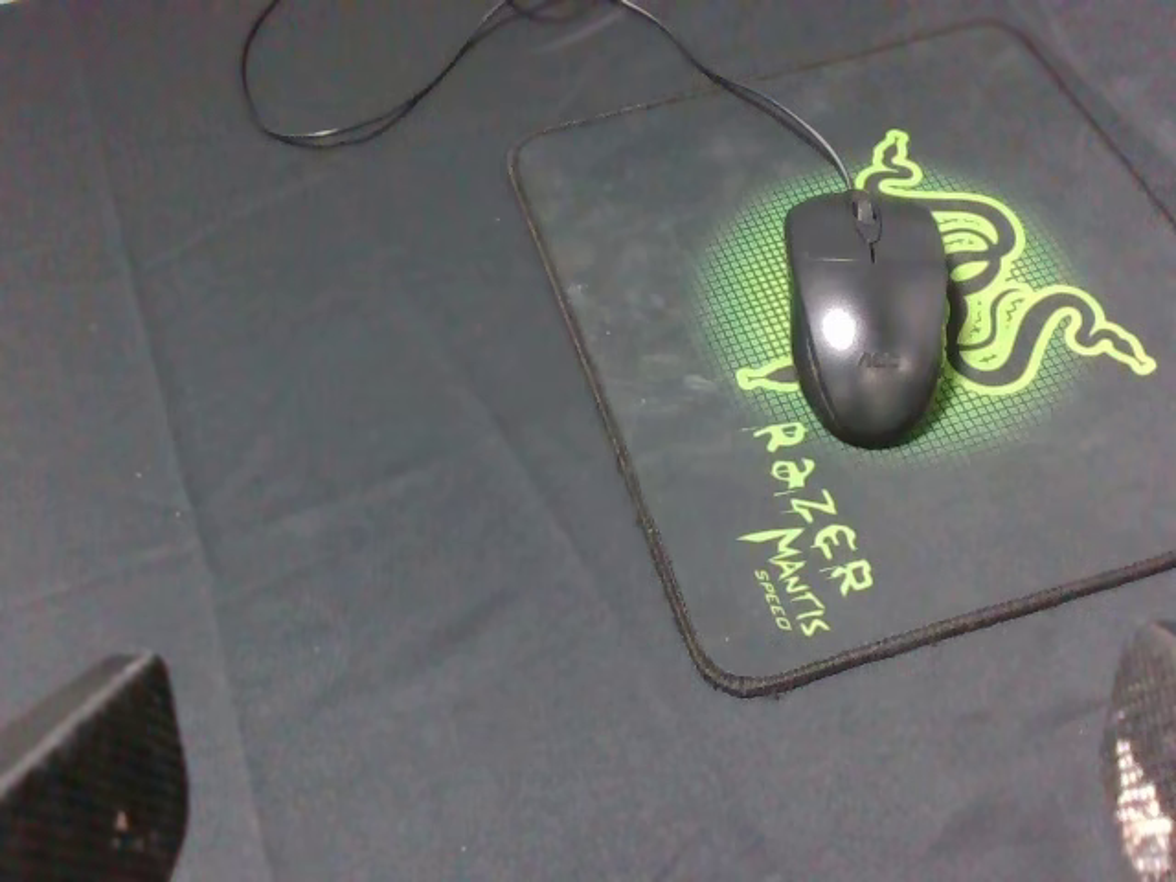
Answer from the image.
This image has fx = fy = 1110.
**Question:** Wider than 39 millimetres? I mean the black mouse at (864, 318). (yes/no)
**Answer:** yes

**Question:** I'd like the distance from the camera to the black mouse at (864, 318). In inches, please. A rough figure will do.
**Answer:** I'd say 15 inches.

